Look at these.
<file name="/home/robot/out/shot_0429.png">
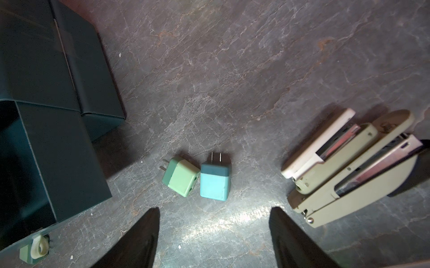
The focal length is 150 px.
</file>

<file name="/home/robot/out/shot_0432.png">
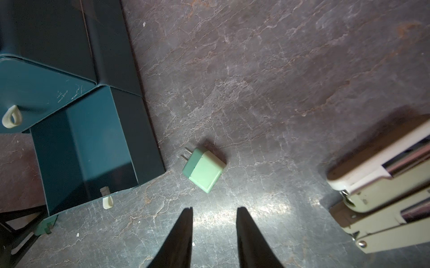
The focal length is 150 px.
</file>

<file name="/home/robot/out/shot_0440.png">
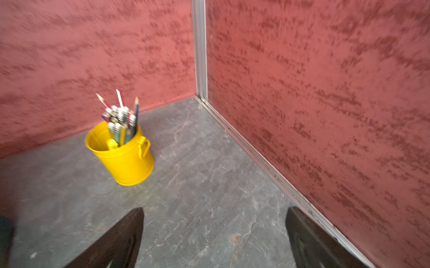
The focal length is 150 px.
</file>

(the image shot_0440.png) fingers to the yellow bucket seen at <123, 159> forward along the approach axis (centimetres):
17.4
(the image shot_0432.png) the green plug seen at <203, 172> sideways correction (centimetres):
1.3 left
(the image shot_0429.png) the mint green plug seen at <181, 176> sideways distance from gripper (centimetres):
4.7 left
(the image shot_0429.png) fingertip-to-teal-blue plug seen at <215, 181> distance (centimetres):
11.3
